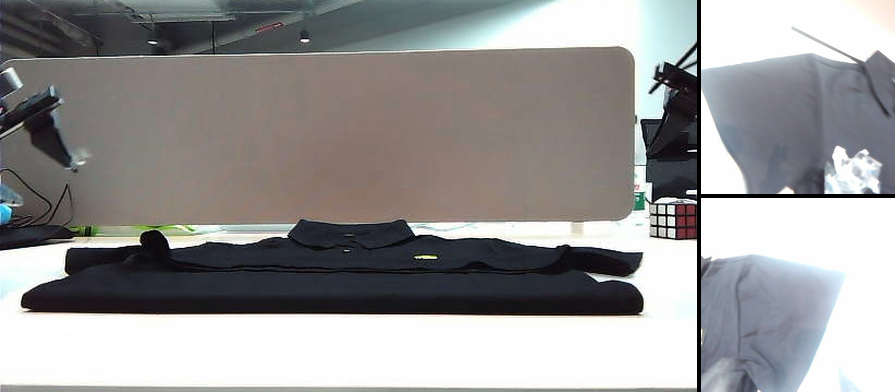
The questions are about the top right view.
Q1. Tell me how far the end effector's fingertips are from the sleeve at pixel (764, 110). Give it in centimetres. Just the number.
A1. 14.5

